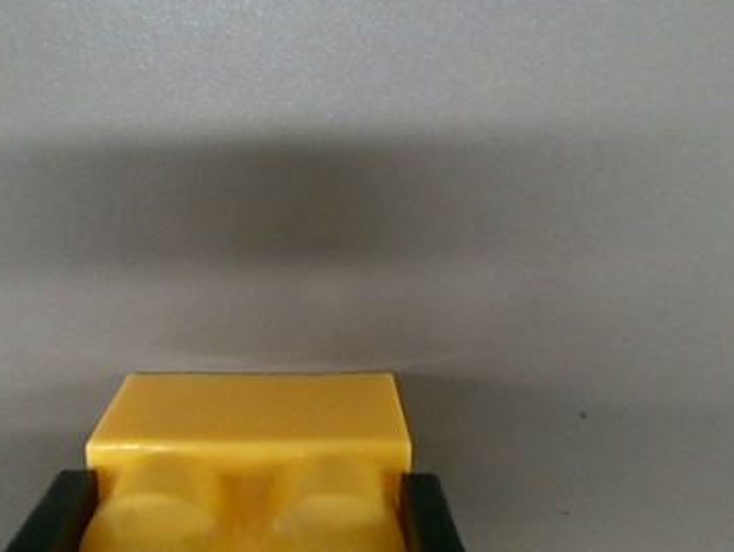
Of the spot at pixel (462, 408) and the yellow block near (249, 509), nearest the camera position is the yellow block near (249, 509).
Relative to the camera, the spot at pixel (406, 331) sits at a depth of 0.191 m.
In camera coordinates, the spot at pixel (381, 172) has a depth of 0.181 m.
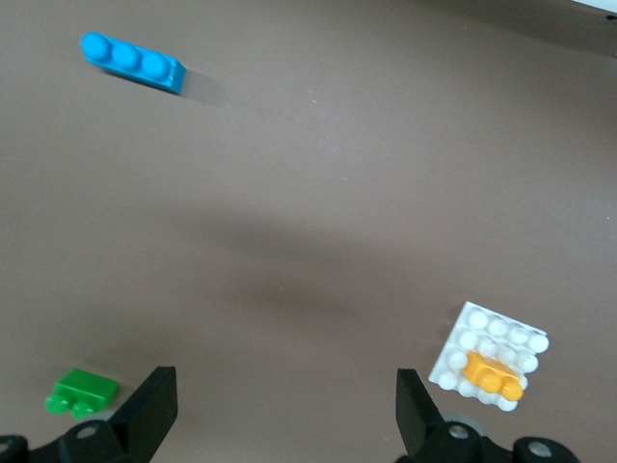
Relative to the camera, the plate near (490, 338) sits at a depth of 0.523 m.
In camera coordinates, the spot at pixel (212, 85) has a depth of 0.450 m.
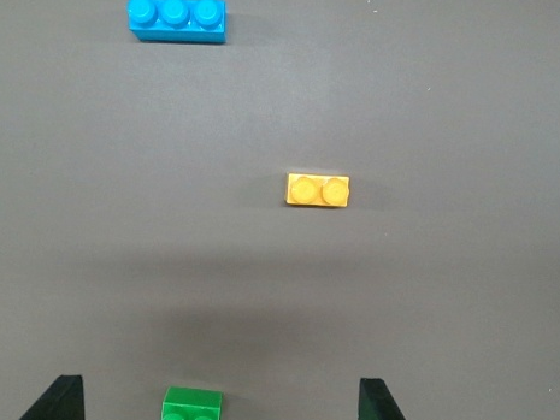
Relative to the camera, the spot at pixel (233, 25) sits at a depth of 0.493 m.
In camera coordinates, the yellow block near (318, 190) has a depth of 0.477 m.
